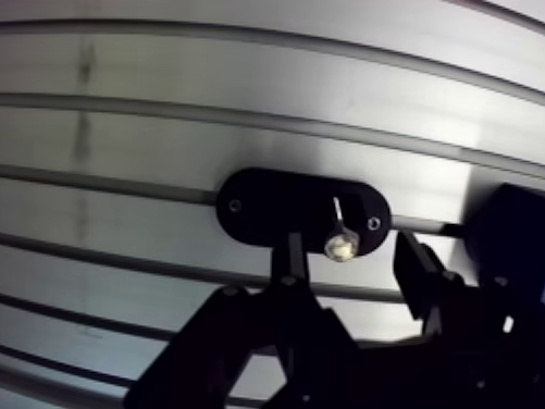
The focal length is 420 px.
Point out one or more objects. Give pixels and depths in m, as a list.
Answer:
- small silver bolt (339, 249): 0.200 m
- black oval holder (254, 207): 0.240 m

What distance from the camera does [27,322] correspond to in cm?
27.1

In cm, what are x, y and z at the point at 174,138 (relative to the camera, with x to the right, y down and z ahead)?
(-5.8, -3.9, 24.3)

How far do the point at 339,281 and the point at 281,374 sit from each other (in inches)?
3.21

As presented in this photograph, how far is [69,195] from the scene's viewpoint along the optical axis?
0.25 metres

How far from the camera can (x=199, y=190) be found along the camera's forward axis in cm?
25.4

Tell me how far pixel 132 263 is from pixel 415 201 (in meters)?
0.19

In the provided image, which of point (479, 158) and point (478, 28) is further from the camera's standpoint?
point (479, 158)

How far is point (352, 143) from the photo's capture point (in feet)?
0.80

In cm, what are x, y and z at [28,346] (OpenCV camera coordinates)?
(-19.3, 11.2, 27.6)

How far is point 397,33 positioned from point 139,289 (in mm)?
231

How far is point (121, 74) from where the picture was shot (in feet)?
0.77

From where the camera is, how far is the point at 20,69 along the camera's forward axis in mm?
231

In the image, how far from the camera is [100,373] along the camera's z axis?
282mm

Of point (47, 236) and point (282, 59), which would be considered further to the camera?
point (47, 236)

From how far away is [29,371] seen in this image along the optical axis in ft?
0.92

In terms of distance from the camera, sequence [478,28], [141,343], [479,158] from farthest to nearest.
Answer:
[141,343]
[479,158]
[478,28]

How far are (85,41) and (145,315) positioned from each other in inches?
7.26
